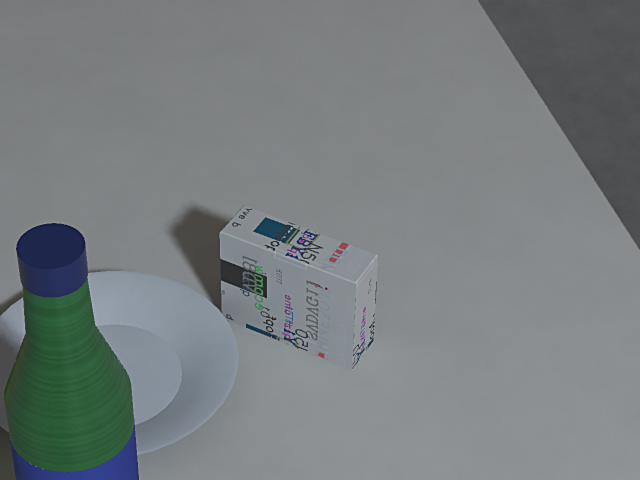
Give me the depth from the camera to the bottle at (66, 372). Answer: 0.772 m
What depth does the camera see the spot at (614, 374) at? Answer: 1.013 m
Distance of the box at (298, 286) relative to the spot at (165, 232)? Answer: 0.144 m
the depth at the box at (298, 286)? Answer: 0.989 m
